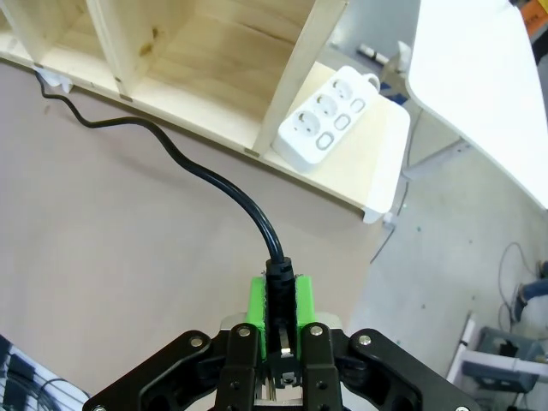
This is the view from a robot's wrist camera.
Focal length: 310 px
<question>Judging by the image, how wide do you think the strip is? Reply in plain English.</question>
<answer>Something like 2.8 inches.</answer>
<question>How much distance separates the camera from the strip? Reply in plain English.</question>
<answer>About 15.6 inches.</answer>
